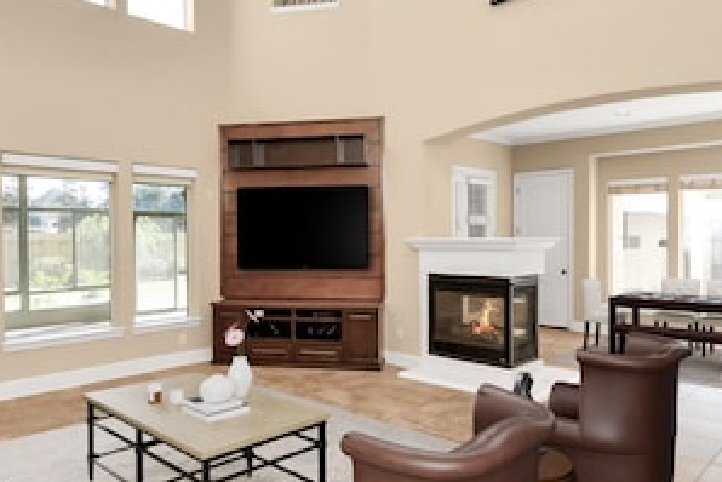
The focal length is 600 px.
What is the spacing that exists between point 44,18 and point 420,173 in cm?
403

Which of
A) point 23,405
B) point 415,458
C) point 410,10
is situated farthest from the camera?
point 410,10

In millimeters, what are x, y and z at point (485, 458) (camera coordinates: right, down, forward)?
(307, 544, 1509)

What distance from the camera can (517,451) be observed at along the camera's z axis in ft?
5.16

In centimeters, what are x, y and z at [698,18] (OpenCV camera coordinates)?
(249, -165, 450)

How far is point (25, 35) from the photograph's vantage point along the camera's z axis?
548 cm

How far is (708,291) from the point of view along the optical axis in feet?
24.3

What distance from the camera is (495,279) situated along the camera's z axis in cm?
573

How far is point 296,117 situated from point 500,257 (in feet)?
9.54

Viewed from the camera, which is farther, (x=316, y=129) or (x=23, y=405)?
(x=316, y=129)

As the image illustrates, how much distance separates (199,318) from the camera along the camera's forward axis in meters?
6.89

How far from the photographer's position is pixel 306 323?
672 cm

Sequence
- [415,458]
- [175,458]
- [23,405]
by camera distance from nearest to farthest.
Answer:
[415,458] < [175,458] < [23,405]

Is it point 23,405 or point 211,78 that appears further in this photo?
point 211,78

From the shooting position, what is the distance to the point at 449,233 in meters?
7.09

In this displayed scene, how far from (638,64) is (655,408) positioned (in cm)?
309

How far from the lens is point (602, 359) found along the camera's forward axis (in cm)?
283

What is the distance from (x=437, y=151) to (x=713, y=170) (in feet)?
13.7

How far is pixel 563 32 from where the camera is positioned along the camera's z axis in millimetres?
5284

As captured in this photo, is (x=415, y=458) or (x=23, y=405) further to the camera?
(x=23, y=405)

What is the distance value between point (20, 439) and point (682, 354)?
169 inches

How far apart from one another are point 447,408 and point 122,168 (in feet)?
13.3

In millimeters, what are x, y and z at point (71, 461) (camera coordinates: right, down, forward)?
(-1885, 1430, 3834)
